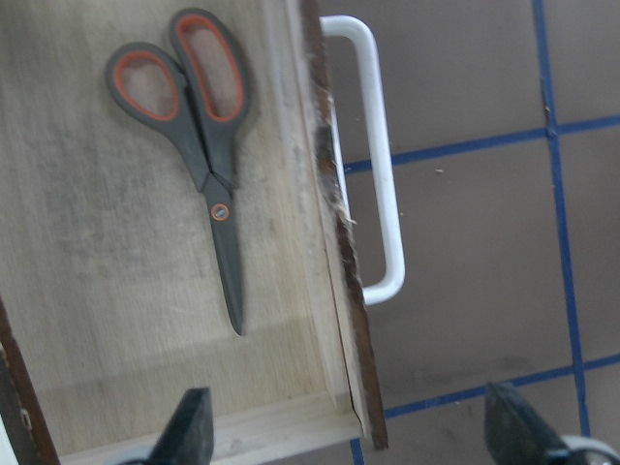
how far ahead of the gripper tips is the drawer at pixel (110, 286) along its axis
Use inches. Number only.
4.6
how far ahead of the gripper tips is the scissors at pixel (199, 113) along its axis
Use inches. Number only.
4.7
how far ahead of the gripper tips is the handle at pixel (336, 26) along its axis
Use inches. Number only.
4.0
State the up/down offset of the drawer from the gripper's pointing line in the gripper's own frame. Use inches. Number only. Positive means down.
-0.5
Tell me whether the hand should shift up or down, as the wrist camera sees it, to point at the handle at pixel (336, 26).
up
Left of the end effector or right of it, where's the drawer?
left
